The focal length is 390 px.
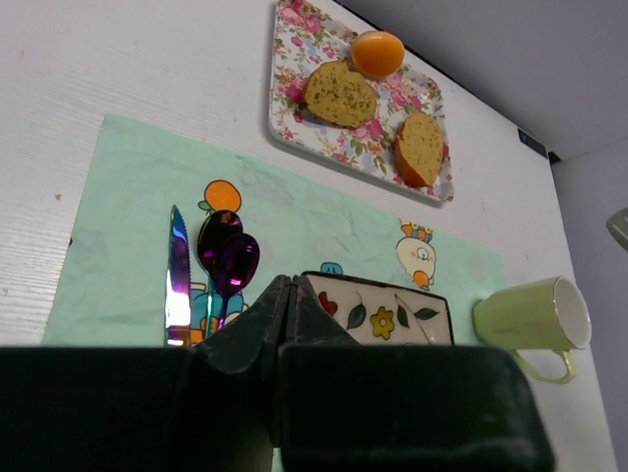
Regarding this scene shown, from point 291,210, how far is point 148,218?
0.141 m

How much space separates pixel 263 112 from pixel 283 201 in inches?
3.98

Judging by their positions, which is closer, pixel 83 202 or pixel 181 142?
pixel 83 202

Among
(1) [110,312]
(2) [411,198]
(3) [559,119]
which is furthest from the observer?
(3) [559,119]

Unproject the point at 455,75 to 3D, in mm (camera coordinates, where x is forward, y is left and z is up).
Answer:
(709, -253, 287)

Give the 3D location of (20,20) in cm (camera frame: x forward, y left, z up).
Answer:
(30.2, 23.0, 16.8)

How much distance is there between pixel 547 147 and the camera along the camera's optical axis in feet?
2.794

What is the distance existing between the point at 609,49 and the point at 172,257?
0.730 meters

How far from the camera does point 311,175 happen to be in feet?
1.413

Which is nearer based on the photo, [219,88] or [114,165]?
[114,165]

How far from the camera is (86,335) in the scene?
0.871 ft

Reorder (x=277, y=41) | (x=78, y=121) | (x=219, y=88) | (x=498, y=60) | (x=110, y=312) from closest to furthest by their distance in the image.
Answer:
(x=110, y=312) < (x=78, y=121) < (x=219, y=88) < (x=277, y=41) < (x=498, y=60)

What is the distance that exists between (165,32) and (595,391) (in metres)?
0.823

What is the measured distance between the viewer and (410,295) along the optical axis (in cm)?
44.0

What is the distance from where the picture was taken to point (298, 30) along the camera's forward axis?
19.10 inches

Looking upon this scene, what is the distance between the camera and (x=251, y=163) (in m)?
0.388

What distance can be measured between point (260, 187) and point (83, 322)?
193mm

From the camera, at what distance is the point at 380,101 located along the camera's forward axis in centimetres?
53.8

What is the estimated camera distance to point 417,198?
529 millimetres

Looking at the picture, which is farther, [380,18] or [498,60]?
[498,60]

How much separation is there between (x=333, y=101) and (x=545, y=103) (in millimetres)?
521

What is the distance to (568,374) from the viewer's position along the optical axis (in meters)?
0.439

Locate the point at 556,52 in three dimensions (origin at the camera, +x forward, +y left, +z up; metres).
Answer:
(0.643, -0.394, 0.298)
